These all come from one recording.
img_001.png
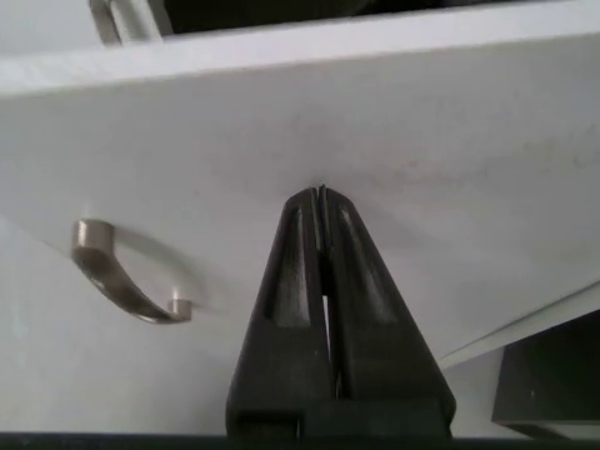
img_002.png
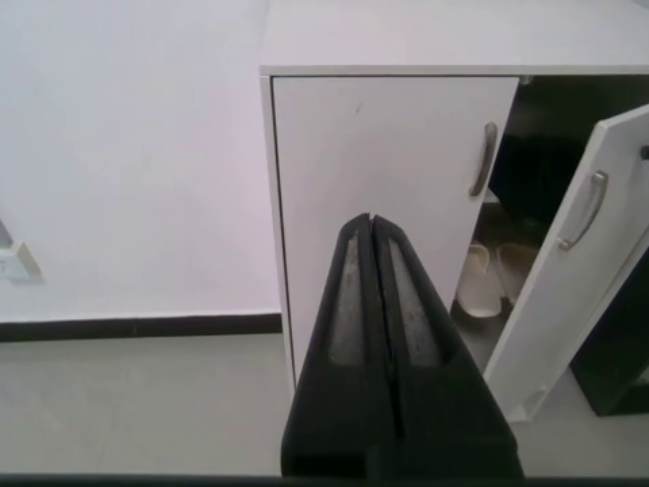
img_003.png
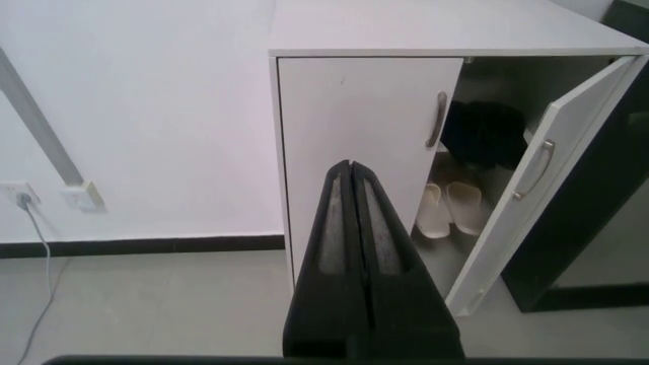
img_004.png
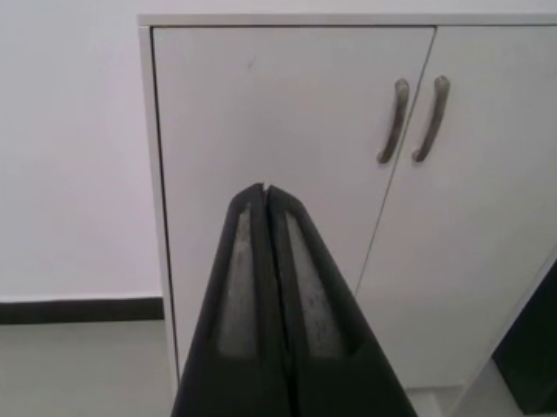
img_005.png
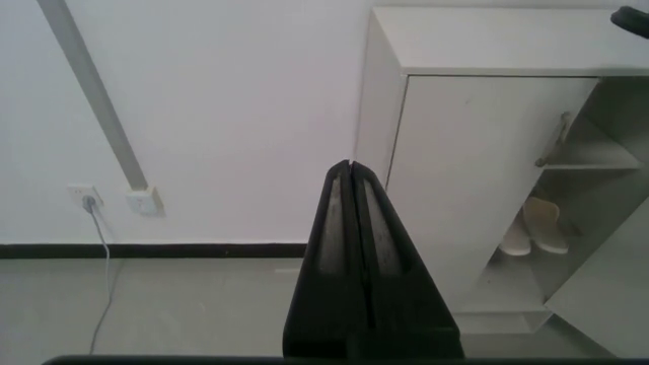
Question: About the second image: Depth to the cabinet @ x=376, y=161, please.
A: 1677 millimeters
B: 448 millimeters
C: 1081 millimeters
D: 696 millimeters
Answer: B

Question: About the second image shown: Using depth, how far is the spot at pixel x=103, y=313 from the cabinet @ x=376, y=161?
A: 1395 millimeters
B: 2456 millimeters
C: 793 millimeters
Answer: C

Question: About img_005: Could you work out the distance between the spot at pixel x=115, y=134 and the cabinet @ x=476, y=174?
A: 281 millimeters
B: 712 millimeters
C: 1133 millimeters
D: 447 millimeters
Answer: B

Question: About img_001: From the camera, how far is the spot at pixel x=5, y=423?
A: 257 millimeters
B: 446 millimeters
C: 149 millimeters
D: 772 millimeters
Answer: D

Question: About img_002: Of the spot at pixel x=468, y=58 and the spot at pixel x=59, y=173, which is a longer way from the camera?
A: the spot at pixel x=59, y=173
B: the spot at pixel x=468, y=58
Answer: A

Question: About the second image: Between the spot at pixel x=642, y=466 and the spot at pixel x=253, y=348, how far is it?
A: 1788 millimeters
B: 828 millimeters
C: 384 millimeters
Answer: B

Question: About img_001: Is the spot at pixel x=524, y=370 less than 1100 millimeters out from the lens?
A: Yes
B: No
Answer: A

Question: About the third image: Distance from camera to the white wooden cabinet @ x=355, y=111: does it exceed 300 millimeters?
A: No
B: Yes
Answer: B

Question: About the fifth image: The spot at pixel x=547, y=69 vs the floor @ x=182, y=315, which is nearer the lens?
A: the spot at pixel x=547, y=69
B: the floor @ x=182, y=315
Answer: A

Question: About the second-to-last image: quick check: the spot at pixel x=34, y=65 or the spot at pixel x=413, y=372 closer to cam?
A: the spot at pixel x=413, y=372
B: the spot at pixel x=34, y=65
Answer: B

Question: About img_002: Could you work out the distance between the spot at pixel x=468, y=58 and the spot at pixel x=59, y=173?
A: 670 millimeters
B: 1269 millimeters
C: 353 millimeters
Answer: A

